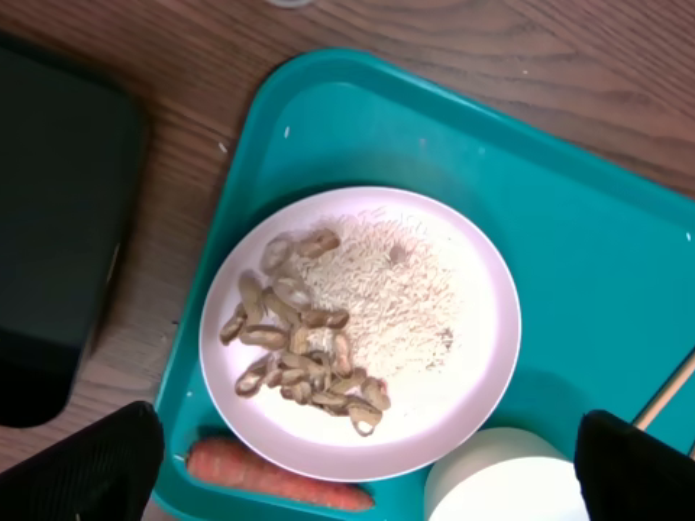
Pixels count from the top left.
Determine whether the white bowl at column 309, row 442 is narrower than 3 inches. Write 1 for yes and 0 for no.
0
